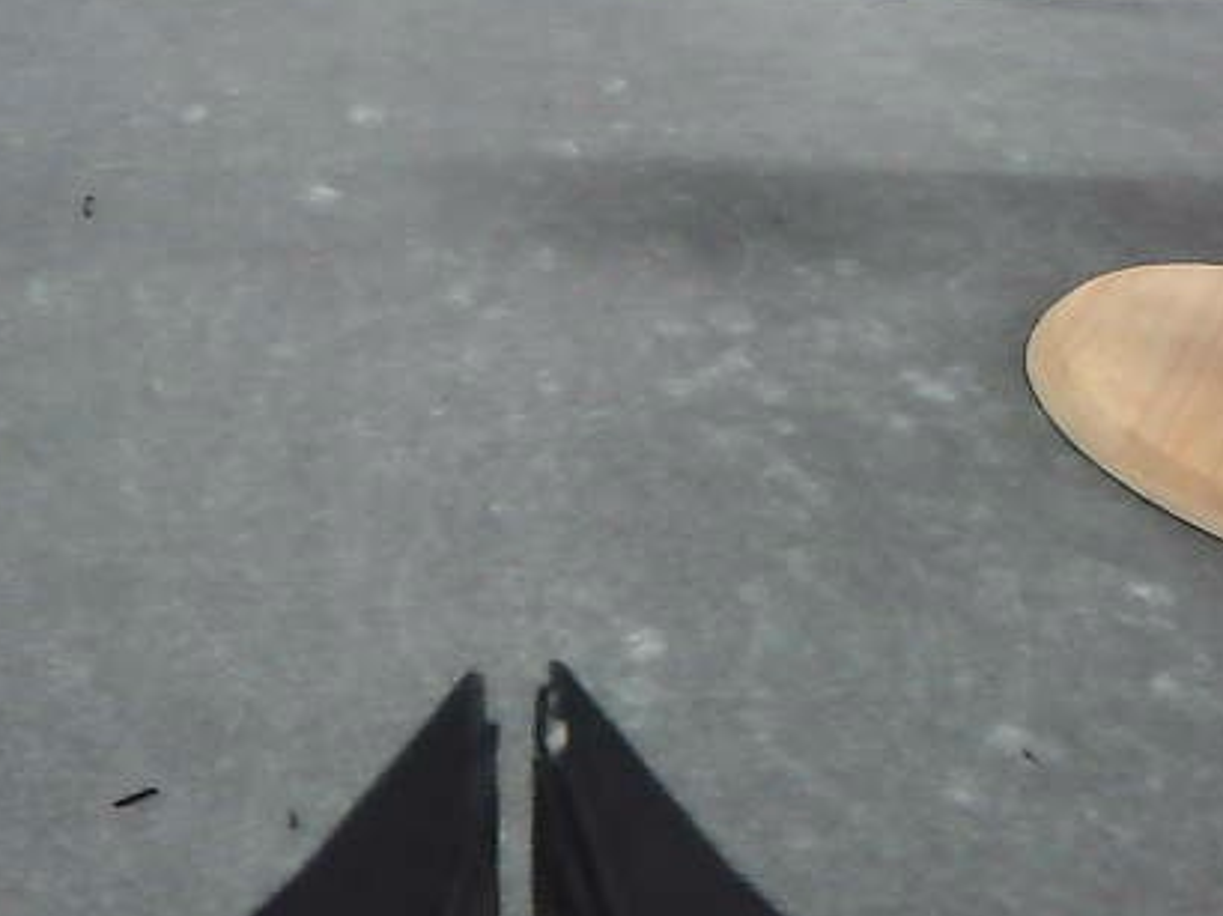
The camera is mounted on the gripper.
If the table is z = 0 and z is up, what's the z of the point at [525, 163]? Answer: 0.0 centimetres.
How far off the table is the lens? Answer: 20.6 centimetres.
